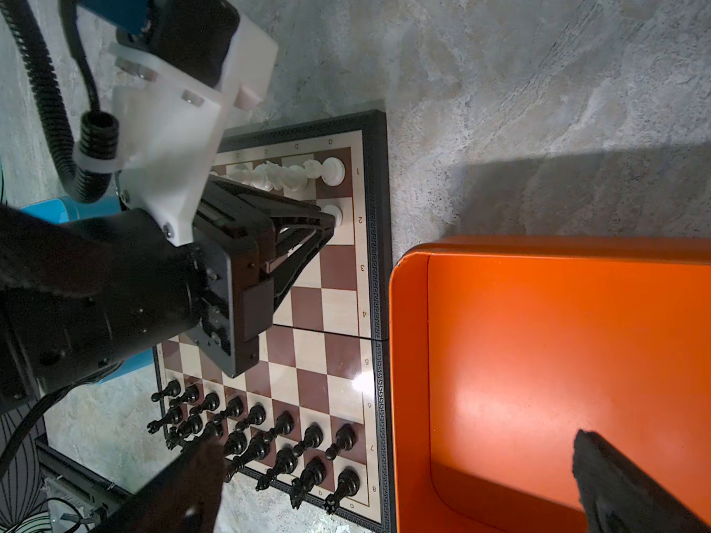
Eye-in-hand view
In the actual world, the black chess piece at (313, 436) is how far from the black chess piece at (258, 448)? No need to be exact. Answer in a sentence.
Taking depth into account, the black chess piece at (313, 436) and the black chess piece at (258, 448) are 66 millimeters apart.
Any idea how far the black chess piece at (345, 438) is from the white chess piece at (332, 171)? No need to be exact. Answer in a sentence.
The distance from the black chess piece at (345, 438) to the white chess piece at (332, 171) is 183 millimeters.
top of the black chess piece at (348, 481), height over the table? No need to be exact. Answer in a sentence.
The top of the black chess piece at (348, 481) is 43 millimeters above the table.
